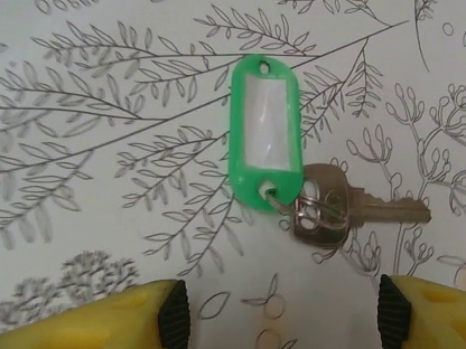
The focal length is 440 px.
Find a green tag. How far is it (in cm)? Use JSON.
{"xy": [264, 149], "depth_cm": 12.8}
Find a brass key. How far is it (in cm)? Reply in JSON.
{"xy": [324, 219], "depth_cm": 12.7}
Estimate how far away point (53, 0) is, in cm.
11.7
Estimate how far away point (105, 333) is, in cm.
7.0
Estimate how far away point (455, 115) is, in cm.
16.8
